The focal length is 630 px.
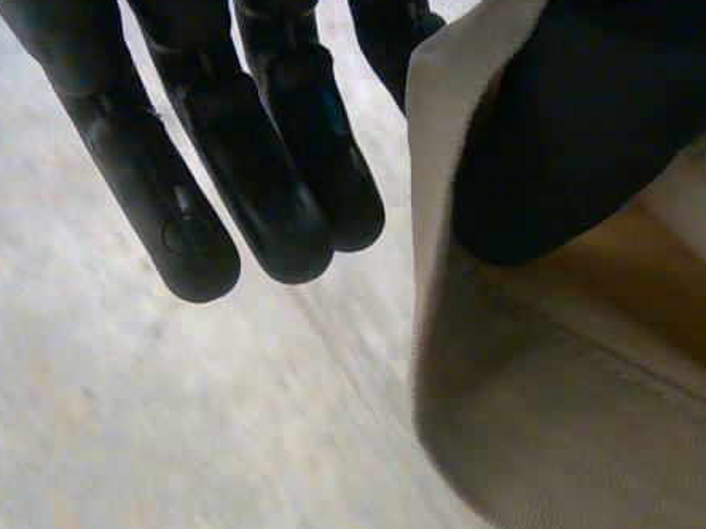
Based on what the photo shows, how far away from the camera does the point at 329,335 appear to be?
0.752 m

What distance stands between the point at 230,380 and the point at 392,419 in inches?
7.62

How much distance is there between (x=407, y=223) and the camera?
822 millimetres

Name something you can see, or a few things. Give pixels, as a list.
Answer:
- cloth (646, 459)

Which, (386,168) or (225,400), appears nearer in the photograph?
(225,400)

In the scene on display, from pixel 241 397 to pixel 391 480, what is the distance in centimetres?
19.4

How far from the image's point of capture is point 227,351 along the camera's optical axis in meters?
0.740

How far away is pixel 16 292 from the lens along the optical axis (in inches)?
30.04

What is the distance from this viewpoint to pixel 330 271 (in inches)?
31.12

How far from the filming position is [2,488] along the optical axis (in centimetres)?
66.3

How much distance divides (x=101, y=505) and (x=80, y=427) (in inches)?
3.57

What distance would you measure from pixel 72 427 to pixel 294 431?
24.8 centimetres

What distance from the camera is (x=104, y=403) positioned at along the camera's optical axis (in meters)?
0.708

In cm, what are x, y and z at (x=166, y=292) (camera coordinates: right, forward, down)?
(-22.8, 77.0, 3.5)

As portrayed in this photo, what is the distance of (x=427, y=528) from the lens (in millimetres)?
661

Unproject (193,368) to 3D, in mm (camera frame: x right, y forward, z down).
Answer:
(-186, 729, 122)
